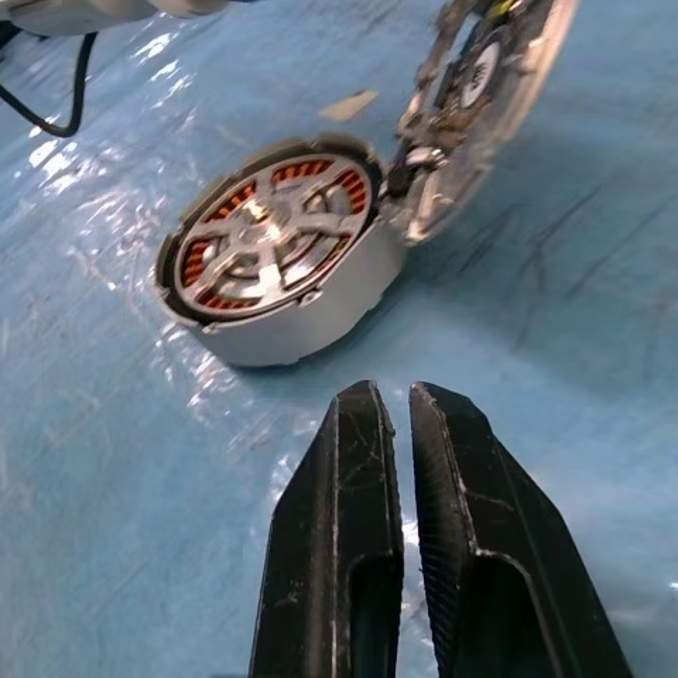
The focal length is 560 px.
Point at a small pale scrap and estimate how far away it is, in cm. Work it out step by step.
Position in the image: (353, 105)
Edges: (326, 118), (377, 94)
Size in the image = √((377 - 326)² + (118 - 94)²) = 56 px
Physical size ≈ 2.8 cm
Depth = focal length · physical size / size in the image = 560 · 2.8 / 56 = 28.0 cm
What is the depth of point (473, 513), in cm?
6.5
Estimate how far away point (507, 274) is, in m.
0.182
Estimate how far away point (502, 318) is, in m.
0.175
